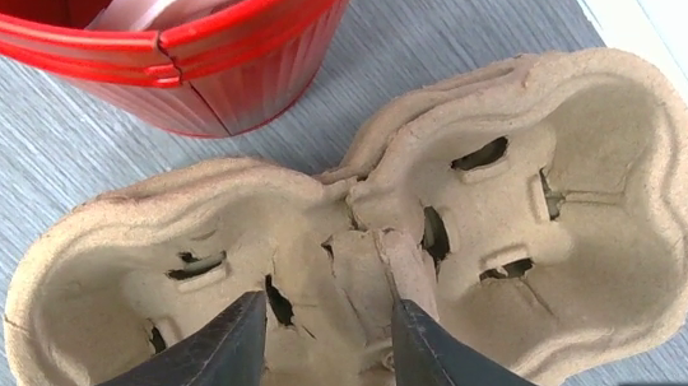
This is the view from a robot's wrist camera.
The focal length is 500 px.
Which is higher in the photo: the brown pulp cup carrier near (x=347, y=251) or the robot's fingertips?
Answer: the brown pulp cup carrier near (x=347, y=251)
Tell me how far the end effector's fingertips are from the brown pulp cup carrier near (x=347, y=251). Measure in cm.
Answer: around 2.0 centimetres
